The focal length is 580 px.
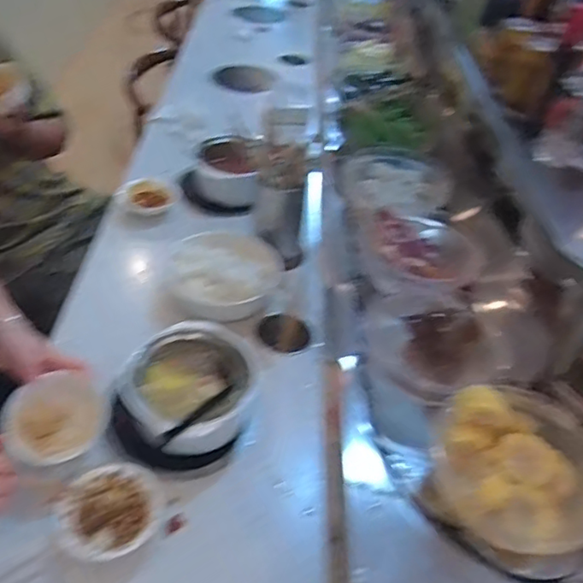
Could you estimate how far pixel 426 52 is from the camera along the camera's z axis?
1871 mm

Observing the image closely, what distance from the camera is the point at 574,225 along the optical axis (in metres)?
0.81

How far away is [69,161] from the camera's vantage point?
2.60m

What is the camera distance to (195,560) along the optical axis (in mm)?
726

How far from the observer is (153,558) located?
2.354 feet

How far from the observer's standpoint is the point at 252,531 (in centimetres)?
74.5

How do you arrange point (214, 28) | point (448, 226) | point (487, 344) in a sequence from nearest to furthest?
point (487, 344) → point (448, 226) → point (214, 28)

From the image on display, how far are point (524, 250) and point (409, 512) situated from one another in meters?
0.62

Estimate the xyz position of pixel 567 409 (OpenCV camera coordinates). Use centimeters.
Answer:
(31.2, 13.3, 66.5)

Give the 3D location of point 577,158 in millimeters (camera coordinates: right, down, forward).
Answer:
(374, -174, 778)

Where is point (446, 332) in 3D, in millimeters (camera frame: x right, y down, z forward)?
(216, 58, 816)

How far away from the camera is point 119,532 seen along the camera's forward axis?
0.65 m

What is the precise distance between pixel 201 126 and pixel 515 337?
0.93 m

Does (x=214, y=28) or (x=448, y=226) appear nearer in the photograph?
(x=448, y=226)

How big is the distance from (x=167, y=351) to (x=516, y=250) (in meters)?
0.69

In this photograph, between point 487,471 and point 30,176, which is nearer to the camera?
point 487,471

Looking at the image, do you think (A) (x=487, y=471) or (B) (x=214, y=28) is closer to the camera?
(A) (x=487, y=471)

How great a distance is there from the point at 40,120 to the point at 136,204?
0.32 m

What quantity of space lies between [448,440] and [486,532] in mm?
104

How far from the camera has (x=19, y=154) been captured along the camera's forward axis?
1215 millimetres

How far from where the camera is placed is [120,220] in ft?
3.79

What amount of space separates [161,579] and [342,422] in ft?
0.98

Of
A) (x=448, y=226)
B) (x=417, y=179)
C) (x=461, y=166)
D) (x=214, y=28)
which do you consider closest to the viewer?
(x=448, y=226)
